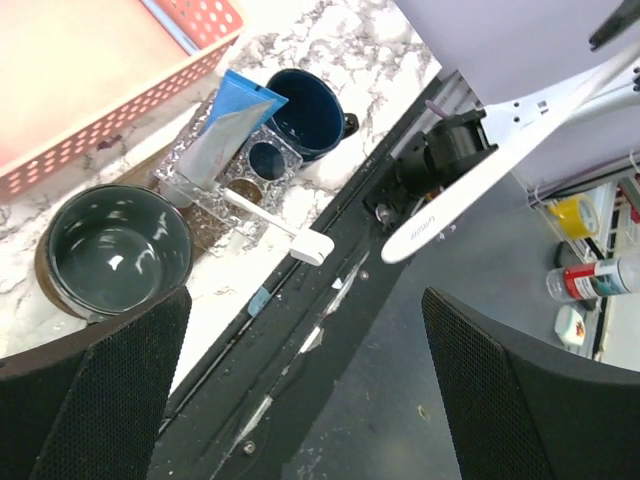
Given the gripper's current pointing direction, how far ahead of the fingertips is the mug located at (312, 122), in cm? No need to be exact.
The approach-axis offset between the TCP and the mug located at (312, 122) is 30 centimeters.
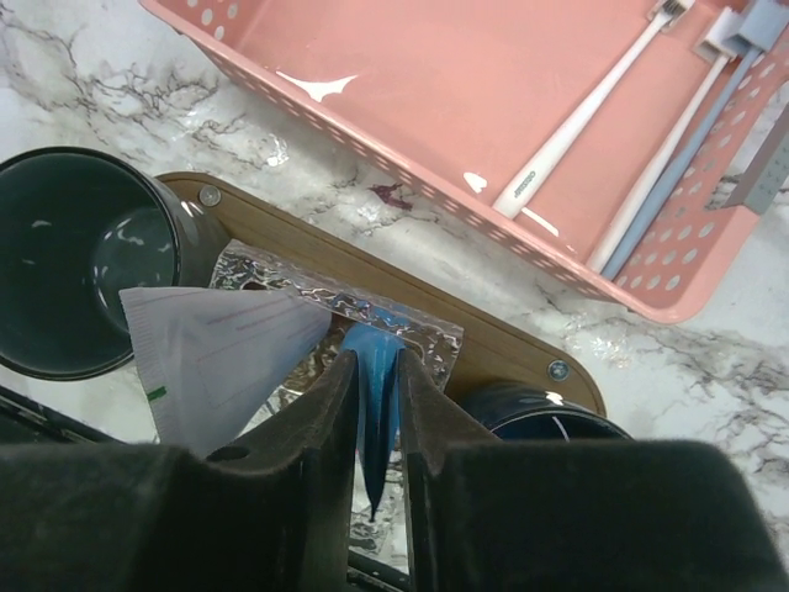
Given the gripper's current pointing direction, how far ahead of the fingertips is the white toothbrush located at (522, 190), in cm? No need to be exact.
The approach-axis offset between the TCP and the white toothbrush located at (522, 190) is 15 centimeters.
